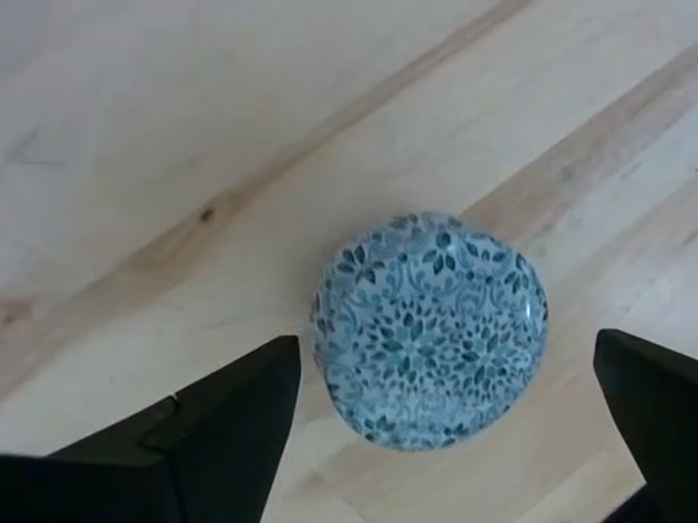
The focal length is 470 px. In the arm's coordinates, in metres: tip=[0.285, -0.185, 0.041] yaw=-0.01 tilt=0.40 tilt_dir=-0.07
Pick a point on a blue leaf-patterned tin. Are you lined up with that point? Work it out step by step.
Blue leaf-patterned tin: pixel (429, 327)
Where the gripper would land: (428, 331)
Error right in the picture ≈ 0.000 m
Error up in the picture ≈ 0.001 m
Picture right, in the arm's axes = (cos(yaw), sin(yaw)) = (cos(-0.01), sin(-0.01)) = (1.000, -0.010)
Picture up, in the arm's axes = (-sin(yaw), cos(yaw)) = (0.010, 1.000)
Move = error right × picture right + error up × picture up = 0.000 × (1.000, -0.010) + 0.001 × (0.010, 1.000) = (0.000, 0.001) m
Target = tip + move = (0.285, -0.185) + (0.000, 0.001) = (0.285, -0.184) m
Distance to move = √(0.000² + 0.001²) = 0.001 m
Lined up (within 0.02 m)? 0.001 < 0.02, so yes
